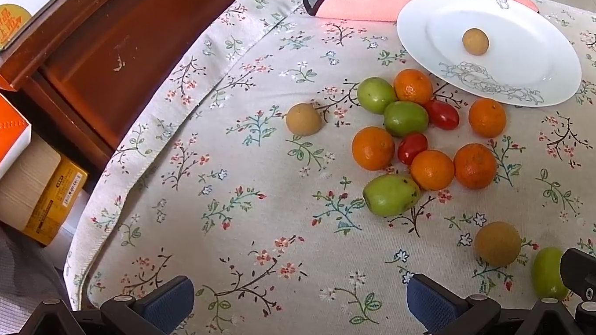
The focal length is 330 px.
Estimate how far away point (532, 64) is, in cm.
25.3
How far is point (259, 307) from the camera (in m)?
0.210
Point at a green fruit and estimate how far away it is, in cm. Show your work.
Position in the image: (389, 195)
Endpoints: (366, 205), (416, 184)
Size in the image = √((416 − 366)² + (205 − 184)²) = 54 px
Real size ≈ 3.6 cm
Depth = focal length × real size / size in the image = 330 × 3.6 / 54 = 22.0 cm
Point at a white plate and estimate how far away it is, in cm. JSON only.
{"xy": [529, 64], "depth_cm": 25.3}
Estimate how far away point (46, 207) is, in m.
0.366
